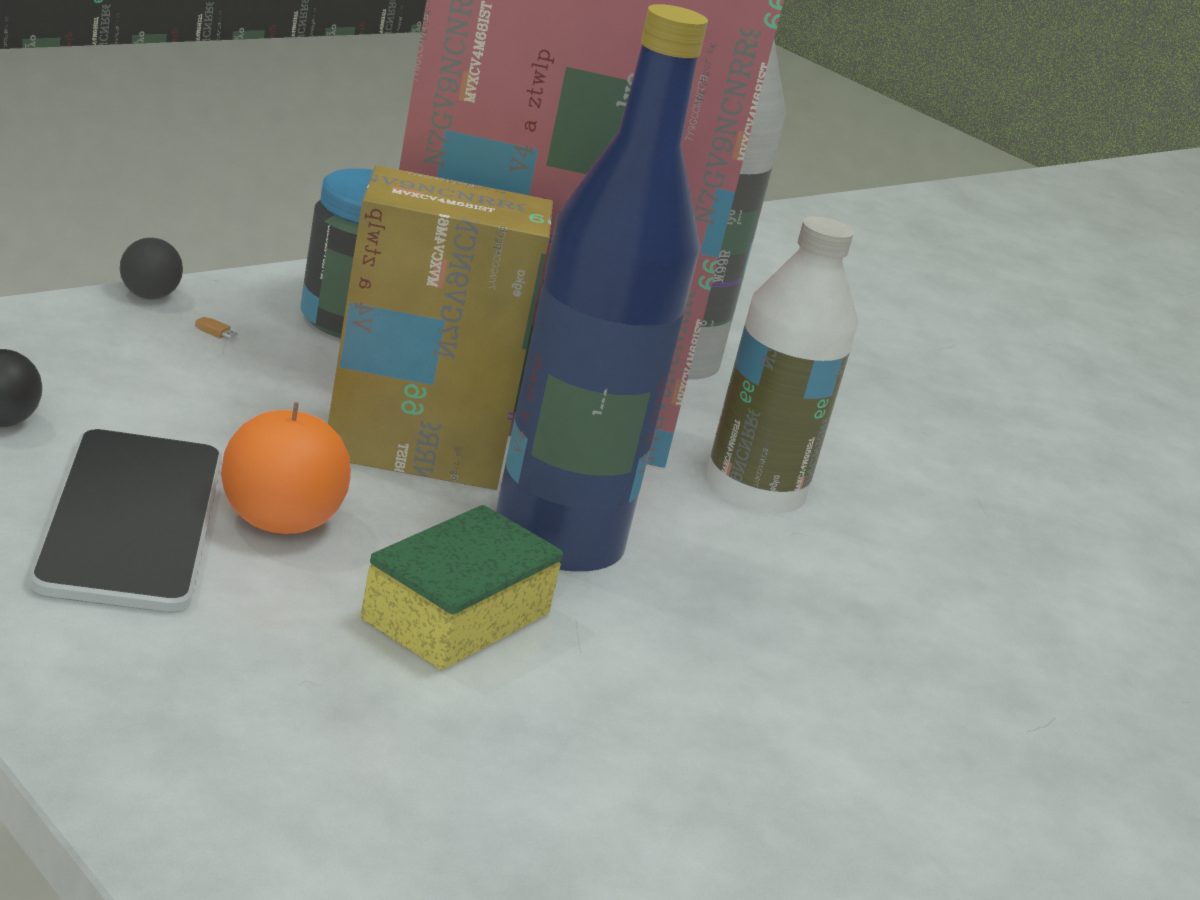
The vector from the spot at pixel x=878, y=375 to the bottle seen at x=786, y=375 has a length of 27.7 centimetres.
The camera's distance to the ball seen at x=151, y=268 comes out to 117.5 centimetres.
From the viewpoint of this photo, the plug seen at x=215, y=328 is 116.9 centimetres away.
